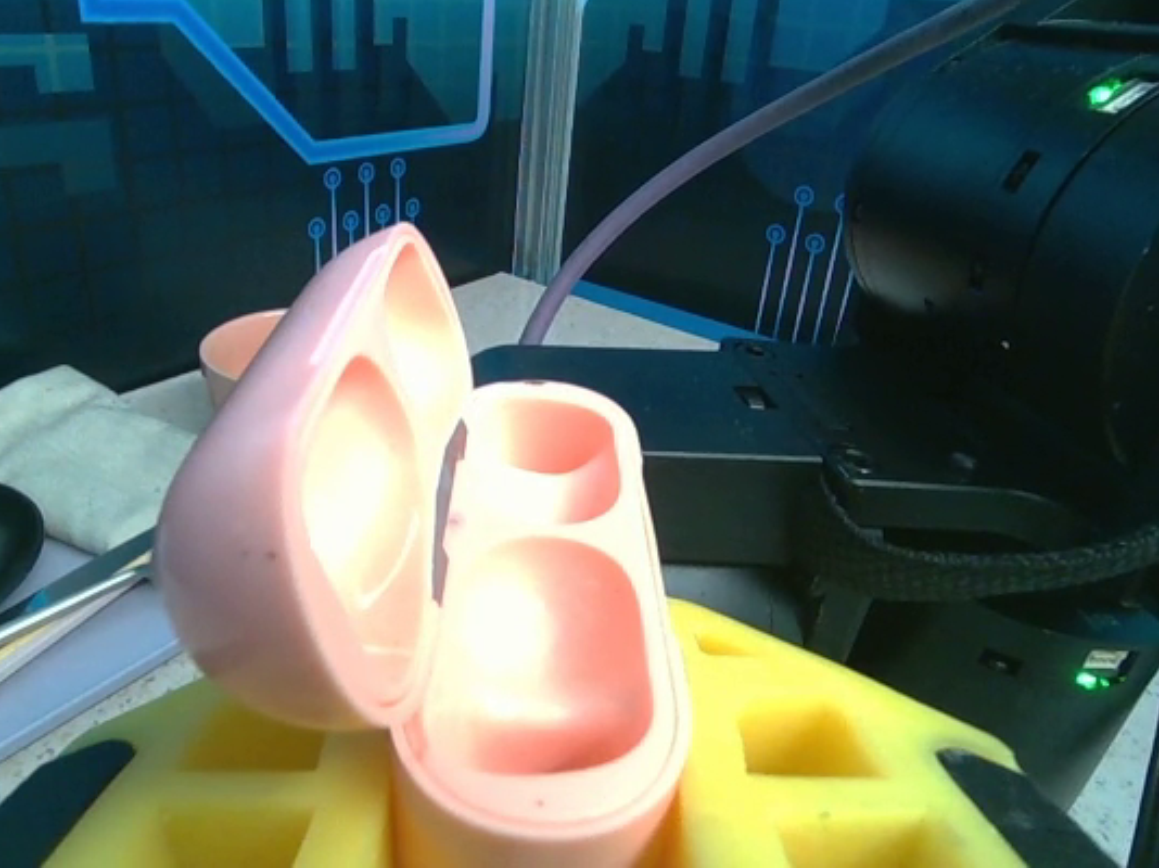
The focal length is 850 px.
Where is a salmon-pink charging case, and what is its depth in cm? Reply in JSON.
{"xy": [530, 693], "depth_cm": 6.5}
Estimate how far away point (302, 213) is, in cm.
68.0
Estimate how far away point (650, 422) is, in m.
0.122
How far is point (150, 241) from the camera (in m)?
0.585
